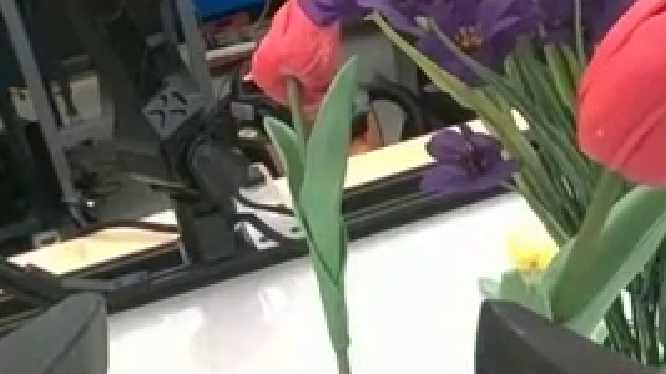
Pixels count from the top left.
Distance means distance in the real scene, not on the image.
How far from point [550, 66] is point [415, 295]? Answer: Close to 42 cm.
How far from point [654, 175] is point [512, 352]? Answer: Close to 9 cm.
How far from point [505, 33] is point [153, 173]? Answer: Close to 48 cm.
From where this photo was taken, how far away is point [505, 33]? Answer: Depth: 23 cm.
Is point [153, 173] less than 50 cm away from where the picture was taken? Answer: No
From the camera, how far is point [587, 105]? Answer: Depth: 17 cm.
